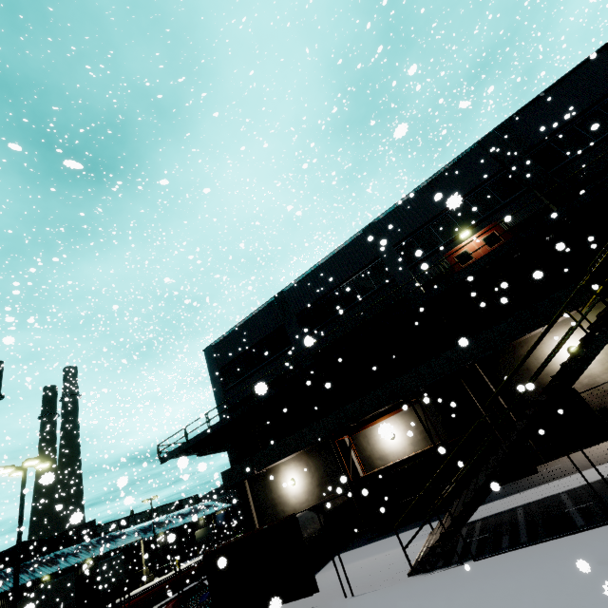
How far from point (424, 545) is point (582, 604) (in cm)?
608

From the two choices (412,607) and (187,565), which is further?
(187,565)

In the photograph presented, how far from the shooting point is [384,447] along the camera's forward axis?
16234mm

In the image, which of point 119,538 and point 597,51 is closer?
point 597,51

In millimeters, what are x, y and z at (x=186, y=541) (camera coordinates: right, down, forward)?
(-20286, 40982, 52562)

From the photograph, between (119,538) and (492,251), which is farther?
(119,538)

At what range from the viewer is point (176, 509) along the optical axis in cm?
6594

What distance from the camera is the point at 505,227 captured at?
1576cm

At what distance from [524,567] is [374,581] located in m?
4.57

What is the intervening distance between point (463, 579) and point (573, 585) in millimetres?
2213

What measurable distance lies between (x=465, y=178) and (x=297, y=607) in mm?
20709

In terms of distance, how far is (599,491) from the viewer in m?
7.74

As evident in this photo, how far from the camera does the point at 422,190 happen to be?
739 inches

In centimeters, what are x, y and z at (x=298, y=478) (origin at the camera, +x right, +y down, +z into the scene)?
(-32, 1054, 1838)

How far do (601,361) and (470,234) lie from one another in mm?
8051

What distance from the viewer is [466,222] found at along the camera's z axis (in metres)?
17.0

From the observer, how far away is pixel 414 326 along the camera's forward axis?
16.7 metres

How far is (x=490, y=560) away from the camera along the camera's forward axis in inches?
251

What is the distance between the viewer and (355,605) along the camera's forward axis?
713 centimetres

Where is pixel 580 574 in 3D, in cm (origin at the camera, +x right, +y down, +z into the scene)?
(433, 423, 475)

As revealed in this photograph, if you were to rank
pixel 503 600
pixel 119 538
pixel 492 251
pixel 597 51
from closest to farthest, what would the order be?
pixel 503 600 < pixel 492 251 < pixel 597 51 < pixel 119 538

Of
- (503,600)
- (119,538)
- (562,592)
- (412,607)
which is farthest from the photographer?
(119,538)

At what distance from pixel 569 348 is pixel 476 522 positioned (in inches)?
342
